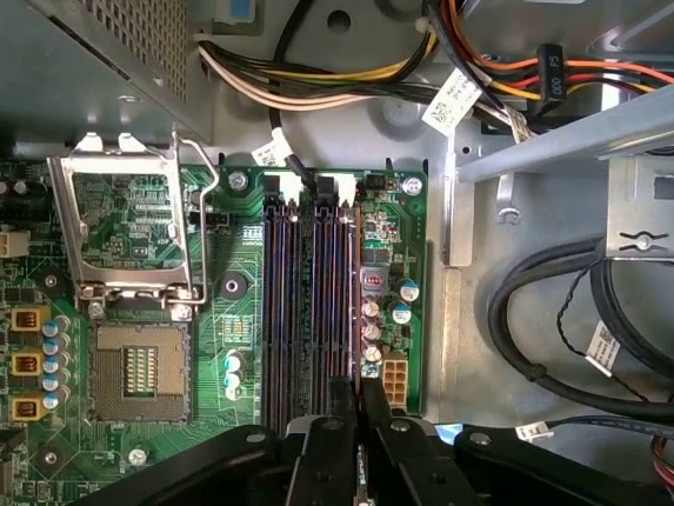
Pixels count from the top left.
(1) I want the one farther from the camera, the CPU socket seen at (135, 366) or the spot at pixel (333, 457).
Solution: CPU socket seen at (135, 366)
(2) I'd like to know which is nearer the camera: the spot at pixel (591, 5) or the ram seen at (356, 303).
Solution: spot at pixel (591, 5)
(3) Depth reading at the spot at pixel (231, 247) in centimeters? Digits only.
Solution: 19.2
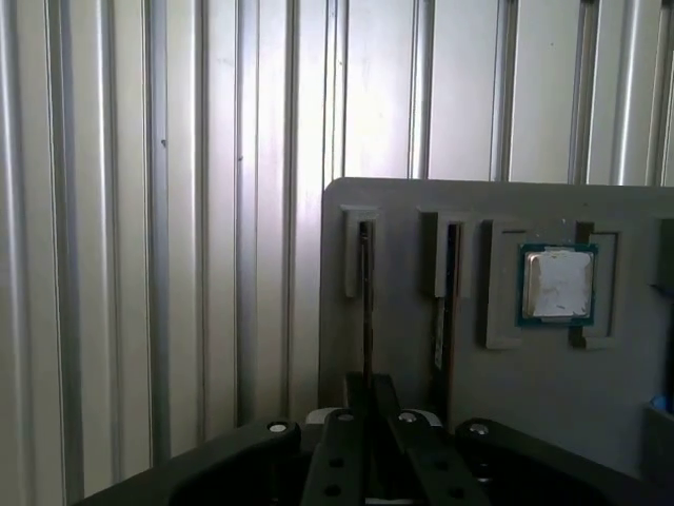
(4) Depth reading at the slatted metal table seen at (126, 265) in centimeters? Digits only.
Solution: 18.6
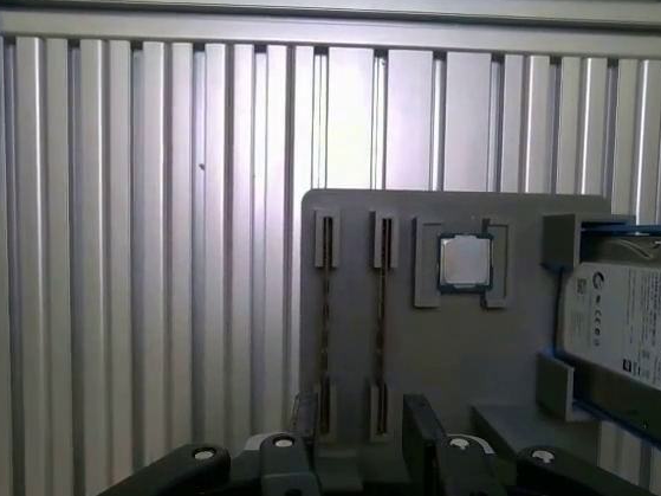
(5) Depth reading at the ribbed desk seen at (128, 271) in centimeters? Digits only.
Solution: 30.5
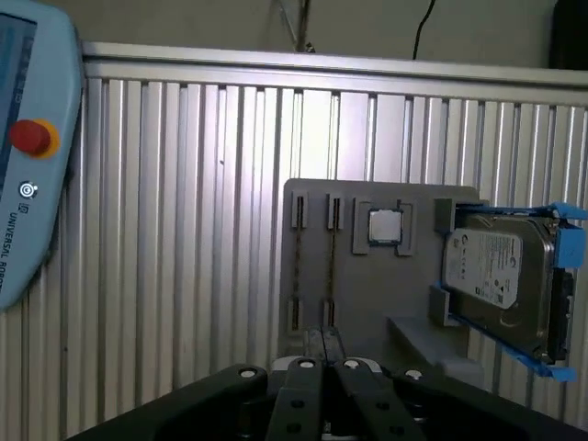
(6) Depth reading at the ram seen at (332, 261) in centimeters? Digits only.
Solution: 37.7
